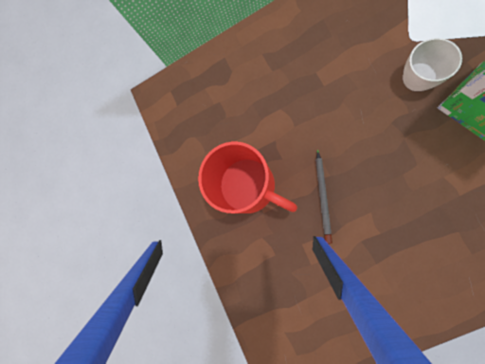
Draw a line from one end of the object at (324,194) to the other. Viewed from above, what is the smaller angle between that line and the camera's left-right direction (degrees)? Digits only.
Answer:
86
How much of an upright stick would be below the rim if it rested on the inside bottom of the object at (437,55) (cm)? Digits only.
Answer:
3.7
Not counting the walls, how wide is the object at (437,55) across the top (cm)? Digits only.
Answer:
4.9
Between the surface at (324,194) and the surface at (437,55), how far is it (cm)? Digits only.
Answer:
21.5
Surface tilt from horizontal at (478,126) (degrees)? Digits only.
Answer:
90
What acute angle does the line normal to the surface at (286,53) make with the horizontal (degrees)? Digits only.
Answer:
90
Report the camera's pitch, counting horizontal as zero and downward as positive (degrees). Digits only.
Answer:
76
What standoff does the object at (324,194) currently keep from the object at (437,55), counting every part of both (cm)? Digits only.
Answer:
13.3
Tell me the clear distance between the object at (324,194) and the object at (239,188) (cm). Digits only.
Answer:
4.2
